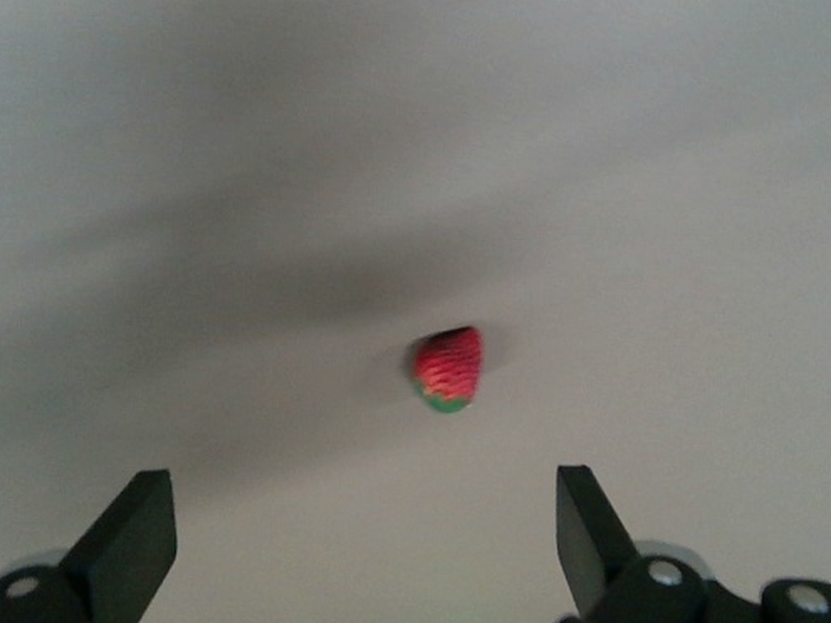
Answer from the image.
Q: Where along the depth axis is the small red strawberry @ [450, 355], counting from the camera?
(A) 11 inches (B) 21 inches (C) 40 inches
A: A
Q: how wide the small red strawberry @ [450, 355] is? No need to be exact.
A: 1 inch.
